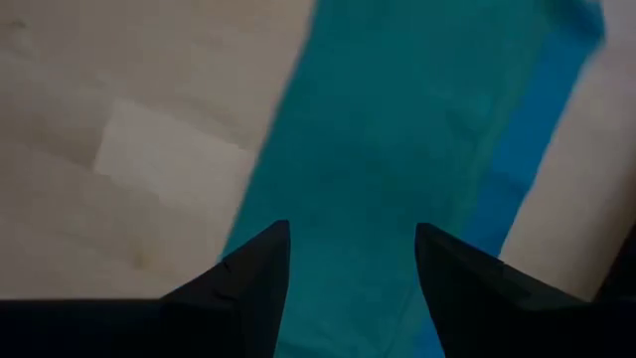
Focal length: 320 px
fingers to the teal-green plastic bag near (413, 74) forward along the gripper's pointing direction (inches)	3.9
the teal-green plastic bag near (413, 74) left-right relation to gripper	right
